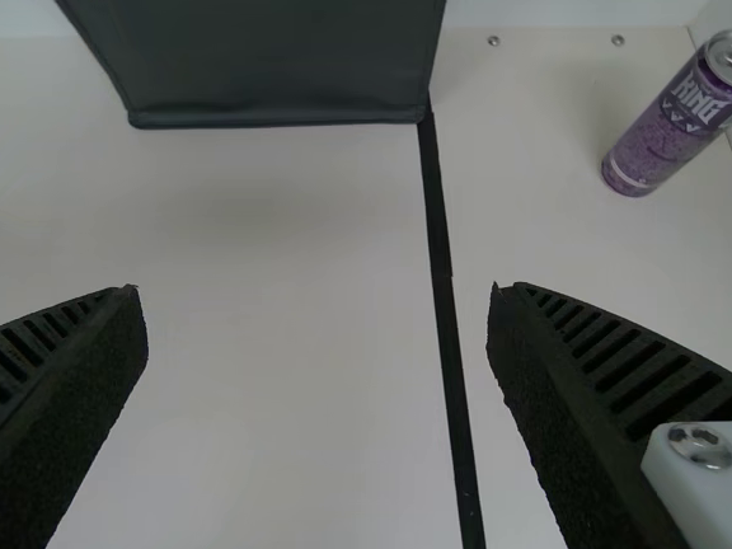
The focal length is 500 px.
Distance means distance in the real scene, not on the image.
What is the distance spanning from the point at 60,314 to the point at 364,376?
337 mm

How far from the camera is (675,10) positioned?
0.538 metres

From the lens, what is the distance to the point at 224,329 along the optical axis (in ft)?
1.398

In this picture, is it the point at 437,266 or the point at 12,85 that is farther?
the point at 12,85

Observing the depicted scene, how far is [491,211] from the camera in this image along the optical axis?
1.558ft

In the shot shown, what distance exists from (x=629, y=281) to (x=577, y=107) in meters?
0.192

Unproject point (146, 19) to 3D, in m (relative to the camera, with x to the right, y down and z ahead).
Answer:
(-0.171, -0.199, 0.378)

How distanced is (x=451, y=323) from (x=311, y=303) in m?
0.123

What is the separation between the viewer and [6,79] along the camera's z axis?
50.6cm

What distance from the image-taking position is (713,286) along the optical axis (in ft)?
1.500

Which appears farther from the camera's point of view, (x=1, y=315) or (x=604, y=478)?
(x=1, y=315)

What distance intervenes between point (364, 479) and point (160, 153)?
1.170ft

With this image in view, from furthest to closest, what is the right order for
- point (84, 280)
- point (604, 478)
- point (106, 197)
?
point (106, 197) > point (84, 280) > point (604, 478)

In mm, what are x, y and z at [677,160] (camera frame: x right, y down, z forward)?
(265, -97, 425)

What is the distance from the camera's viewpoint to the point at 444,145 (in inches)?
19.63

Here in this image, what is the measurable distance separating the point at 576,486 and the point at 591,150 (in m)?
0.495

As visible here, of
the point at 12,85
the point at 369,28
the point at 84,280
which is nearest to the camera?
the point at 369,28

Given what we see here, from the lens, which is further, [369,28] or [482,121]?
[482,121]

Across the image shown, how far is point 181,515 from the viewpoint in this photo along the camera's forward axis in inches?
14.81

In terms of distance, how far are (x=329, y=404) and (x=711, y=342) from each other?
1.099ft

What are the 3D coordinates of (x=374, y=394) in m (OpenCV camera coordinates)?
(0.007, 0.099, 0.413)

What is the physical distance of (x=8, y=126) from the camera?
0.487 m

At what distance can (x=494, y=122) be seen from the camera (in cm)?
50.9
